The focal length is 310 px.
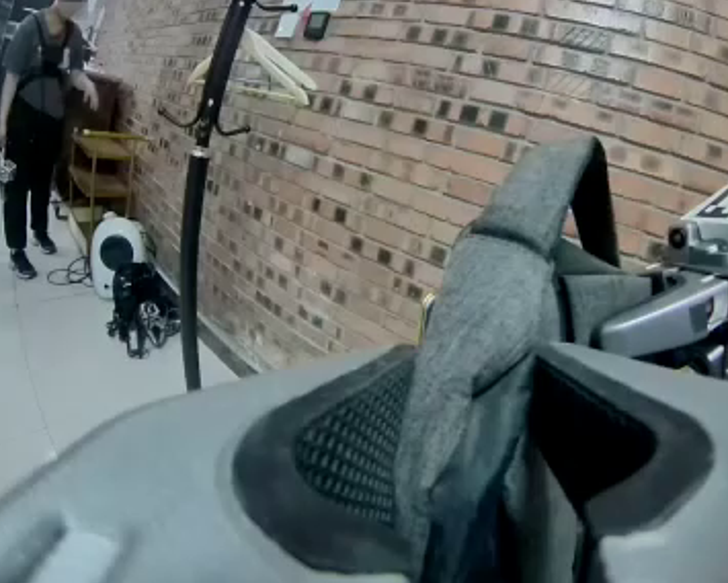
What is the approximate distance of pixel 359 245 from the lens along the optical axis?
898 mm

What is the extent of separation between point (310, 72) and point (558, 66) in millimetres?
748

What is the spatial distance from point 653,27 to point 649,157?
0.31 m

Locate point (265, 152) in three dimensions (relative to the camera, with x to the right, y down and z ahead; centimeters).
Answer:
(-36.4, -45.5, 104.3)

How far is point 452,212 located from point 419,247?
13.0cm

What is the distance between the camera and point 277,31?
0.89 m

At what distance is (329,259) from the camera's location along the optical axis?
3.226 ft

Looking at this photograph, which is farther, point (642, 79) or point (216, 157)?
point (216, 157)

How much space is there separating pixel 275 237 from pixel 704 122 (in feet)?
4.17

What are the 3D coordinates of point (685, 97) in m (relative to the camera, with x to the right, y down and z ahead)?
(0.638, -0.368, 0.314)

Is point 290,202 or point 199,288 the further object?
point 199,288

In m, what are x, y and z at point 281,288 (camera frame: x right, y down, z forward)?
(-0.287, -0.006, 1.154)

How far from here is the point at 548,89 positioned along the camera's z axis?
1.594ft

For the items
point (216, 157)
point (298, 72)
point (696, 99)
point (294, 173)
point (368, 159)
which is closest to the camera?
point (696, 99)

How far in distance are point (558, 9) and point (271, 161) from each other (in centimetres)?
98.4

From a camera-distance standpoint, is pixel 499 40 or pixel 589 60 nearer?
pixel 589 60

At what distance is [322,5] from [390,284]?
2.987ft

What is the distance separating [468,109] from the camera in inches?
23.91

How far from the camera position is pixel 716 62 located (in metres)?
0.24

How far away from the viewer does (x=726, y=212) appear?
11.5 centimetres

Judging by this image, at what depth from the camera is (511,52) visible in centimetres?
50.4

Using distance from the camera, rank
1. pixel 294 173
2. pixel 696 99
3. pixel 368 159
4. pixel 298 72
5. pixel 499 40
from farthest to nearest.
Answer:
1. pixel 294 173
2. pixel 368 159
3. pixel 298 72
4. pixel 499 40
5. pixel 696 99

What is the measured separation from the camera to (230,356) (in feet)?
4.87
